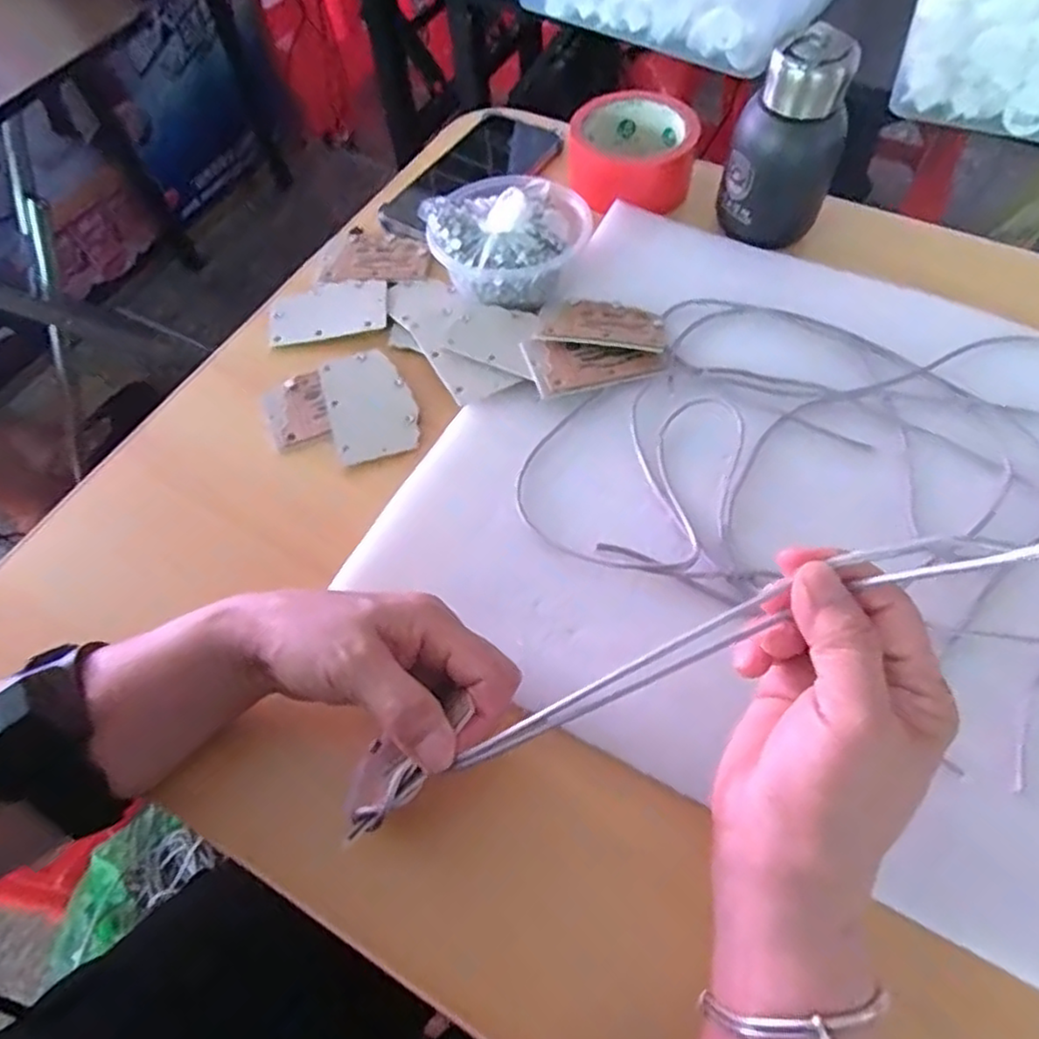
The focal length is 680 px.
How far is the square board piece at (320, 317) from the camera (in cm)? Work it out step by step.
Edges: (269, 320), (386, 304)
True size ≈ 8.6 cm
Size in pixels = √((386 − 269)² + (320 − 304)²) = 118 px
Distance from the camera = focal length × true size ÷ size in pixels = 680 × 8.6 ÷ 118 = 49.6 cm
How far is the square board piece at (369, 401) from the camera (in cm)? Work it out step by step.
Edges: (357, 354), (384, 458)
True size ≈ 7.1 cm
Size in pixels = √((384 − 357)² + (458 − 354)²) = 107 px
Distance from the camera = focal length × true size ÷ size in pixels = 680 × 7.1 ÷ 107 = 45.1 cm
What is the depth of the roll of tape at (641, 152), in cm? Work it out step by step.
Edges: (565, 141), (698, 141)
True size ≈ 10.6 cm
Size in pixels = 698 − 565 = 133 px
Distance from the camera = focal length × true size ÷ size in pixels = 680 × 10.6 ÷ 133 = 54.2 cm
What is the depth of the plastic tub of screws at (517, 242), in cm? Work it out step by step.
Edges: (425, 229), (594, 229)
True size ≈ 11.6 cm
Size in pixels = 594 − 425 = 169 px
Distance from the camera = focal length × true size ÷ size in pixels = 680 × 11.6 ÷ 169 = 46.7 cm
